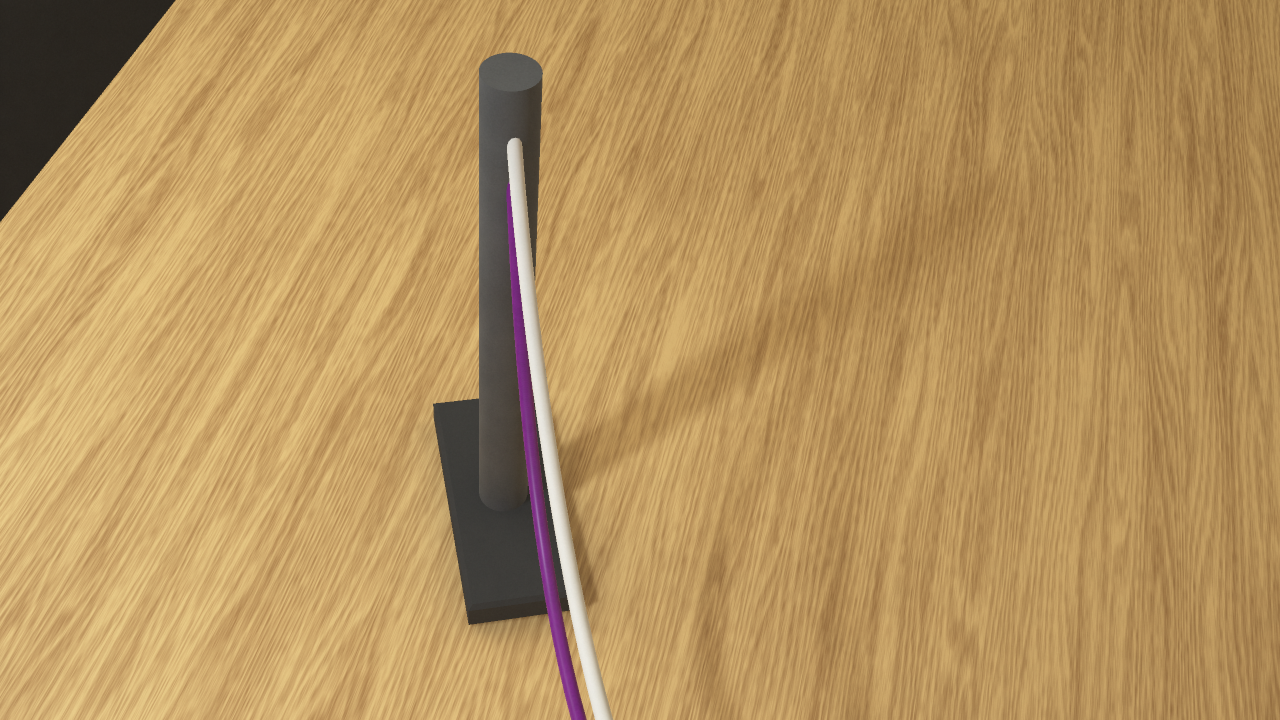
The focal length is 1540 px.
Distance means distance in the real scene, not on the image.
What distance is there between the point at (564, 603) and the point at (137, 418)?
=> 0.236 m
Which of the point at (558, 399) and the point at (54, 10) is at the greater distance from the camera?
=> the point at (54, 10)
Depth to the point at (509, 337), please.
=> 0.631 m
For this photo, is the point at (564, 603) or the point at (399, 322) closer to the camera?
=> the point at (564, 603)
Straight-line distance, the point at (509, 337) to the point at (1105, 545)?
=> 0.319 m
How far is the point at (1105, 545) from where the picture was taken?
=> 0.749 m
